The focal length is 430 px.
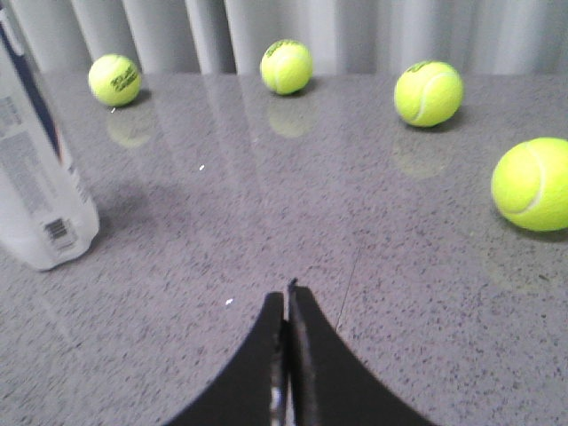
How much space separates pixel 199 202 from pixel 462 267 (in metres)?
0.232

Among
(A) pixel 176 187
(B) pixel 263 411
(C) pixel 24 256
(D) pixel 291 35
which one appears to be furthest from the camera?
(D) pixel 291 35

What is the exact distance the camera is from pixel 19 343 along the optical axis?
29.5cm

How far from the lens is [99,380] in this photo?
0.260 meters

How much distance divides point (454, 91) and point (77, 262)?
37.4cm

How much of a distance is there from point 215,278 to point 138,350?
0.230ft

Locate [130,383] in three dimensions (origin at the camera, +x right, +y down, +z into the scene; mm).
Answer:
(-91, 105, 256)

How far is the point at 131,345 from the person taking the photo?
27.9 cm

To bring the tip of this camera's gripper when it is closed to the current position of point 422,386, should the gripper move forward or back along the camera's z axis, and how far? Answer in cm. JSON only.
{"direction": "forward", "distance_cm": 11.2}

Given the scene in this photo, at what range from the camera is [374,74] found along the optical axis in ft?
1.967

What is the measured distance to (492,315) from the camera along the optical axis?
26.0 cm

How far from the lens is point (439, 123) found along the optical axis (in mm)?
462

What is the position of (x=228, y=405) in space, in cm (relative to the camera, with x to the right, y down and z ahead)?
(-0.9, 3.1, 6.7)

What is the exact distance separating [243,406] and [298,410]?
0.030 metres

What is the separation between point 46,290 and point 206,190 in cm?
15.7

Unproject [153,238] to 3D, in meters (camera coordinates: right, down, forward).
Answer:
(-0.113, 0.029, 0.370)

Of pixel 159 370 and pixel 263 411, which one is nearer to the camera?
pixel 263 411

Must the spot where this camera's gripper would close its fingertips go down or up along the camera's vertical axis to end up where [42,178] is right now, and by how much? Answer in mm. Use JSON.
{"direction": "up", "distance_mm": 50}

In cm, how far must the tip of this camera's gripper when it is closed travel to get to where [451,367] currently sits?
15.8

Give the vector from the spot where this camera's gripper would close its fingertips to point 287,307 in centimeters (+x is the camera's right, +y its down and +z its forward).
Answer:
(-0.1, 2.3, 11.4)

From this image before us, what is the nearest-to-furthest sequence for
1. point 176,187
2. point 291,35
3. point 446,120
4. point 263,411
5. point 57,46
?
point 263,411
point 176,187
point 446,120
point 291,35
point 57,46

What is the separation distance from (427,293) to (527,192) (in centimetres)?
9.8

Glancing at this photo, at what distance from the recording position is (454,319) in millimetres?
262

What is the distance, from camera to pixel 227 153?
47.6 centimetres

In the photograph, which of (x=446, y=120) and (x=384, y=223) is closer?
(x=384, y=223)

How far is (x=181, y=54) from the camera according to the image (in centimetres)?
71.8

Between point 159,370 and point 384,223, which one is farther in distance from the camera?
point 384,223
